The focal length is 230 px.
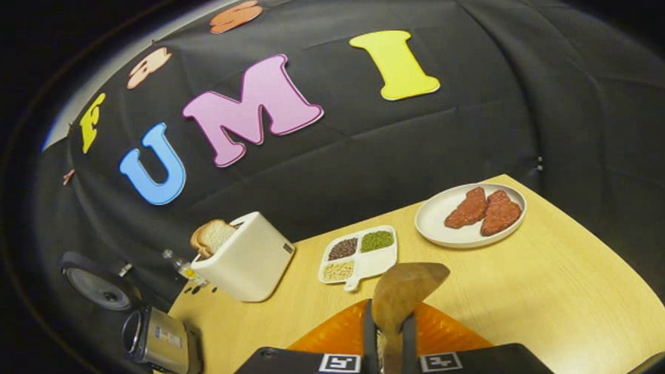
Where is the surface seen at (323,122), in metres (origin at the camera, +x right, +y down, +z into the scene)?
(-0.029, -0.185, 0.548)

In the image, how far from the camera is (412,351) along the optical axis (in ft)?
0.213

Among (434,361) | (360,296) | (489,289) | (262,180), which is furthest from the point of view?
(262,180)

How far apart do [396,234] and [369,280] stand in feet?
0.406

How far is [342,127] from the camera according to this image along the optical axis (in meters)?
0.548

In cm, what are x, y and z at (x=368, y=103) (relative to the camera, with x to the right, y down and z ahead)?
(7.4, -23.4, 51.2)

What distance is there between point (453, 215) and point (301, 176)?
0.412m

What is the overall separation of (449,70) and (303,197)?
0.567 m

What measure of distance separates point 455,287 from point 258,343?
35.7cm

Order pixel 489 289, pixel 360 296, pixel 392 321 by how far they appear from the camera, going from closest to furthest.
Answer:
pixel 392 321 < pixel 489 289 < pixel 360 296

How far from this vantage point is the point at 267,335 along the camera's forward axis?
0.305m

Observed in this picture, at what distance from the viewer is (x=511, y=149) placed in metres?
0.494

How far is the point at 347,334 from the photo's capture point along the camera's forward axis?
3.43 inches

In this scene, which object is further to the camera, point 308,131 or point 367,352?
point 308,131

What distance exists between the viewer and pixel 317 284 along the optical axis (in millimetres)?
376

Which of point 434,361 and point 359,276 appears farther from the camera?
point 359,276

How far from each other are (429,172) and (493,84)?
1.184 ft

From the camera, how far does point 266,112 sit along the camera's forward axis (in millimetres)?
547

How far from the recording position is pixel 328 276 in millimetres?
369

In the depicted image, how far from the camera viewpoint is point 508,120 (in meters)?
0.462

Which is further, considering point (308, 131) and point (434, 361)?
point (308, 131)

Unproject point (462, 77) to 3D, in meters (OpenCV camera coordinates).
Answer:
(0.299, -0.345, 0.439)

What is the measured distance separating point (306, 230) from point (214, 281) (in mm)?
368
